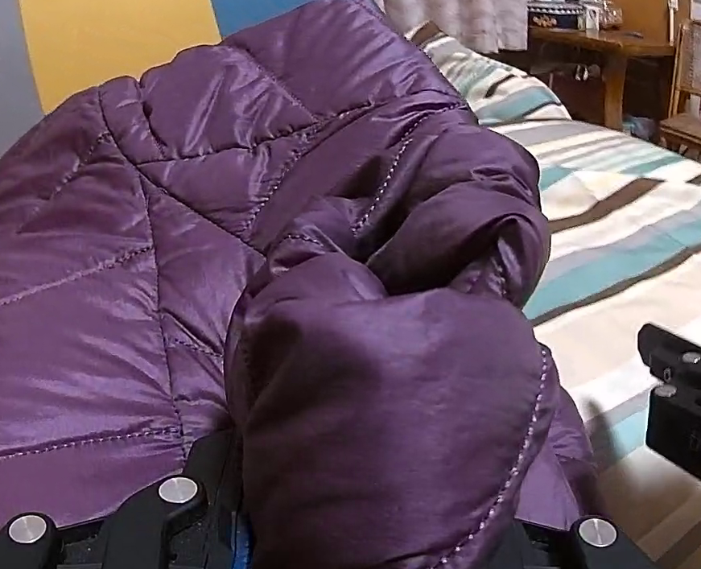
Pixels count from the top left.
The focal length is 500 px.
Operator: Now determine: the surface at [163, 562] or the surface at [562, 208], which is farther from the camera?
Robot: the surface at [562, 208]
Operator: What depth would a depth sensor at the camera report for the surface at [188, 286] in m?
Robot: 0.149m
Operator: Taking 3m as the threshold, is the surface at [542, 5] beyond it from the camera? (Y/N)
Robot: N
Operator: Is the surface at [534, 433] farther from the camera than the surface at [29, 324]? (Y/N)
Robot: N
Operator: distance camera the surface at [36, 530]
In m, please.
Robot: 0.060m
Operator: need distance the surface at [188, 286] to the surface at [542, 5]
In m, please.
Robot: 1.730m
